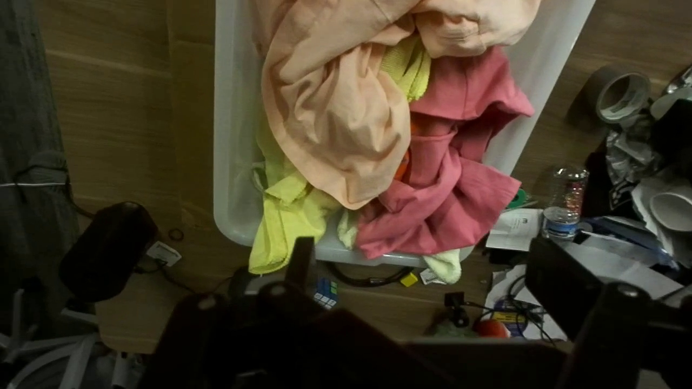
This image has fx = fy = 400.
Prompt: Range to the large peach cloth located at [340, 118] in centimeters? Roughly is fine.
Response: approximately 32 cm

Prompt: What's the camera depth reading for the pink cloth located at [437, 200] in centimeters? Roughly is fine.
Response: approximately 36 cm

Prompt: the depth at the pale yellow-green cloth located at [445, 267] in centimeters? Roughly is fine.
Response: approximately 40 cm

Prompt: Is the yellow cloth located at [286, 221] out past 21 cm from the camera? True or false?
Response: true

Prompt: What depth does the camera see the point at [316, 217] at in centimeters? Roughly is fine.
Response: approximately 41 cm

Prompt: Distance from camera to the point at [30, 46]: does it exceed 200 cm? True or false?
Response: false

